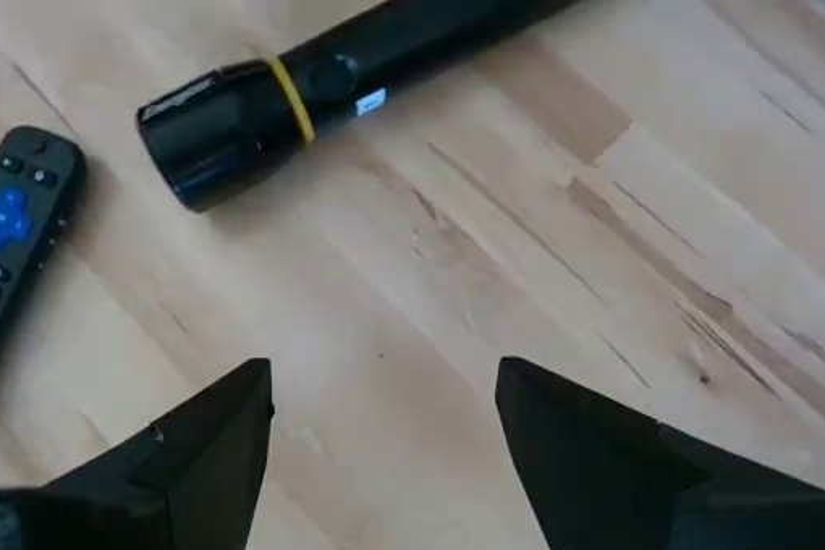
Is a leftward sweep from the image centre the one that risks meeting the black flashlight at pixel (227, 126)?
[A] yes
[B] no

A

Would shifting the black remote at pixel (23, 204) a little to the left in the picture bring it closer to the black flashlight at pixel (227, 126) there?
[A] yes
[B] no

B

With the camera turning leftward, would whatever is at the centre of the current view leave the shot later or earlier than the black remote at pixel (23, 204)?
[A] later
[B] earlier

B

